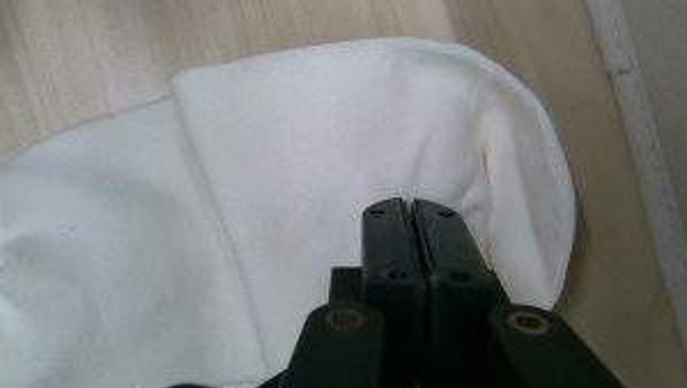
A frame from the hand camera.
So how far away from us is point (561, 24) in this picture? Estimated at 14.1 cm.
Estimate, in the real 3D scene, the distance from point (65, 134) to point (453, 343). ~12.8 cm
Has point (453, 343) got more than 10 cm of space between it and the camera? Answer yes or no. No
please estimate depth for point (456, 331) It's roughly 7.4 cm from the lens.
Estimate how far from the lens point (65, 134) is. 14.7 cm from the camera.
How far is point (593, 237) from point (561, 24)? roughly 6.1 cm
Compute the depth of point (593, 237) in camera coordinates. About 13.7 cm from the camera.
